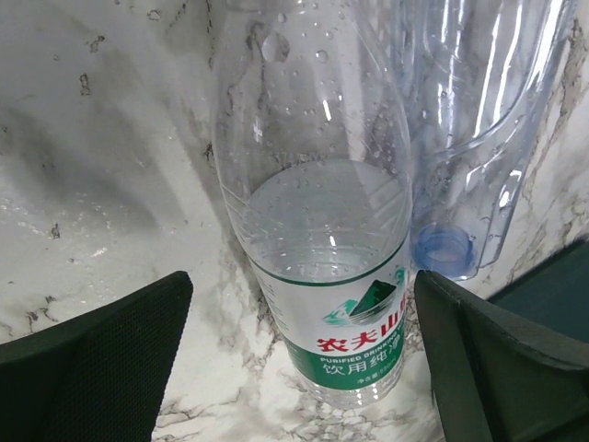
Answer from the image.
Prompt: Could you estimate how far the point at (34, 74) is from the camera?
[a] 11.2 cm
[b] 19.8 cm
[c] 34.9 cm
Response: a

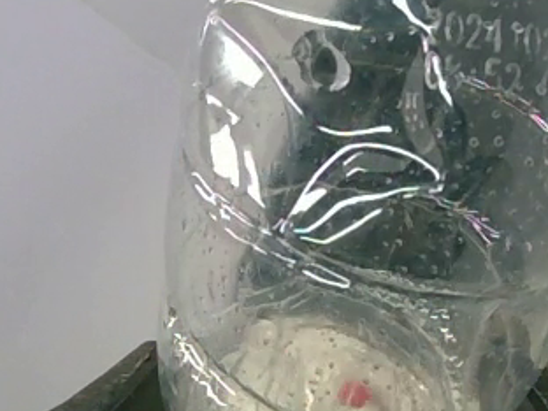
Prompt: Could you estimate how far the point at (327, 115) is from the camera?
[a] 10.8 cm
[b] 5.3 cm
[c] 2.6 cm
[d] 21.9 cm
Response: a

